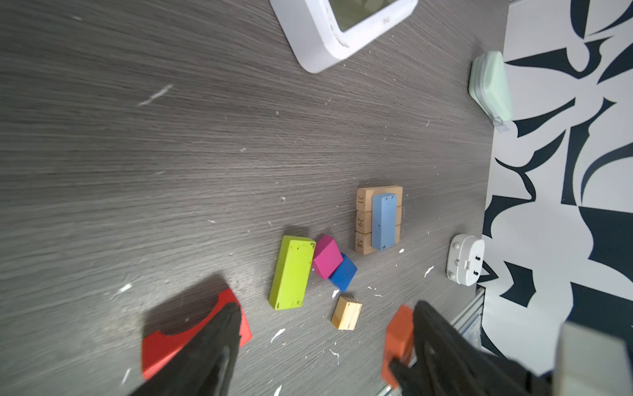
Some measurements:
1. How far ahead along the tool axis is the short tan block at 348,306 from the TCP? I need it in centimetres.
11.1 cm
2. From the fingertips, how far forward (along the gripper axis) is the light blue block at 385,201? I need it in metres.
0.158 m
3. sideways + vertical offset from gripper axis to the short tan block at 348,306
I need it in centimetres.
3.1 cm right, 14.1 cm down
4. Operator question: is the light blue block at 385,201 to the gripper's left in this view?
nope
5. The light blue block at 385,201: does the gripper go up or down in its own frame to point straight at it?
down
